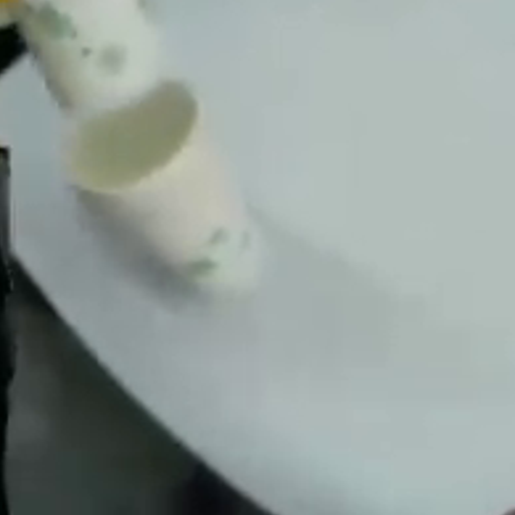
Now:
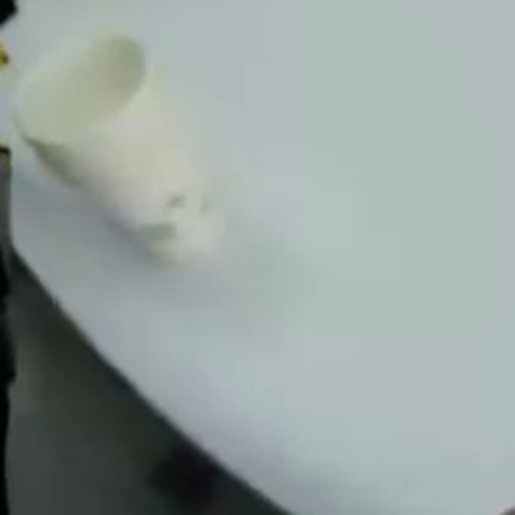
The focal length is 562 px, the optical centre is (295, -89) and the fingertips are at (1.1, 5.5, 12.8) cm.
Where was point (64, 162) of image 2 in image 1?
[91, 204]
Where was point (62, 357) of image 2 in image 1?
[81, 387]
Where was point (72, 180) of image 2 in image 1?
[98, 220]
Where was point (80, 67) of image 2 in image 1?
[102, 100]
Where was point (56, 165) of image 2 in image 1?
[82, 206]
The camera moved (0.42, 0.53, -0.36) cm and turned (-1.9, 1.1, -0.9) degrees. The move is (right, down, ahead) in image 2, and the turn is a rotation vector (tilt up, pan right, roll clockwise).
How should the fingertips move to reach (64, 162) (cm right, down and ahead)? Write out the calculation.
Match in image 1: (91, 204)
Lens distortion: too large to triangulate
Depth by eye ≈ 21.2 cm
Right of the camera ≈ -10.0 cm
Down from the camera ≈ 10.9 cm
From the fingertips = (right, down, depth) − fingertips = (-10.0, 10.9, 21.2) − (1.1, 5.5, 12.8) = (-11.1, 5.4, 8.4) cm
Between the fingers? no
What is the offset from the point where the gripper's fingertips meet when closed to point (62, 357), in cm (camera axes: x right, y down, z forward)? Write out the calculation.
Match in image 1: (81, 387)
Lens distortion: too large to triangulate
Depth by eye ≈ 20.4 cm
Right of the camera ≈ -12.2 cm
Down from the camera ≈ 23.3 cm
From the fingertips = (right, down, depth) − fingertips = (-12.2, 23.3, 20.4) − (1.1, 5.5, 12.8) = (-13.3, 17.8, 7.6) cm
Between the fingers? no
